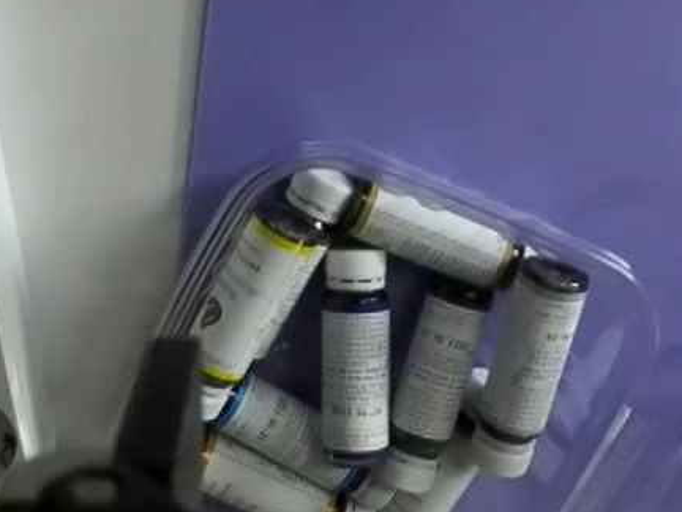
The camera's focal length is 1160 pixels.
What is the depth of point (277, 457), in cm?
43.0
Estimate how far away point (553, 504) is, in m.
0.47
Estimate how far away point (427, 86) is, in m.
0.40
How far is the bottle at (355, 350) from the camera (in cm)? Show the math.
Actual size ≈ 7.7 cm
Opposite edges: (355, 247), (355, 463)
Size in the image = 463 - 247 = 216 px
Depth = focal length · actual size / size in the image = 1160 · 7.7 / 216 = 41.4 cm
